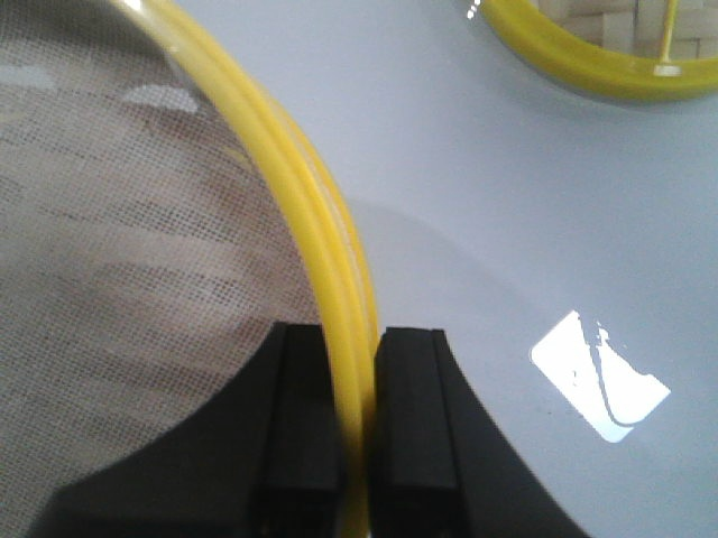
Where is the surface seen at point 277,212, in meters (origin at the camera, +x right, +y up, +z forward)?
(-0.021, 0.008, 0.141)

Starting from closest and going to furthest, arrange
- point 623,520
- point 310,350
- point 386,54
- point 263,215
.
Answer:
point 310,350 < point 263,215 < point 623,520 < point 386,54

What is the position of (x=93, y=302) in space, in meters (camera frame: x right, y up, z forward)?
(-0.074, -0.016, 0.154)

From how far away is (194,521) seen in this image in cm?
6.1

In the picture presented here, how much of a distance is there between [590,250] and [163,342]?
22.1cm

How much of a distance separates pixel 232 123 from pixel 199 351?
76mm

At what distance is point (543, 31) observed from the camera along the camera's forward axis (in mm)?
286

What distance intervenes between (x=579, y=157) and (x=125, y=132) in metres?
0.23

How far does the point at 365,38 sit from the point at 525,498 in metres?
0.28

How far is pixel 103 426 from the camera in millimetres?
155

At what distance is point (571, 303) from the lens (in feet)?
0.93

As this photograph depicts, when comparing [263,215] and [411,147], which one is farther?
[411,147]

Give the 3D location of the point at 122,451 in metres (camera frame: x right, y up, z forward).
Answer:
(-0.066, -0.058, 0.155)

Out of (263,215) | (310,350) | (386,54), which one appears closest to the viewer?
(310,350)

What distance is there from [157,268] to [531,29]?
0.759ft

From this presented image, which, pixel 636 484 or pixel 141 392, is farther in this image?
pixel 636 484

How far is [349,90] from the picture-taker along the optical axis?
0.30 meters

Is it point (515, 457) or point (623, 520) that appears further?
point (623, 520)

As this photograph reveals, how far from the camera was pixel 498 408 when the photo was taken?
275 millimetres

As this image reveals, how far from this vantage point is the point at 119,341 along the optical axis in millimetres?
154

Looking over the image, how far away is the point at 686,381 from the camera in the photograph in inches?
10.82

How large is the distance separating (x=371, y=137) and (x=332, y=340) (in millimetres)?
217

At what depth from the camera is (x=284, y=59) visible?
0.31m
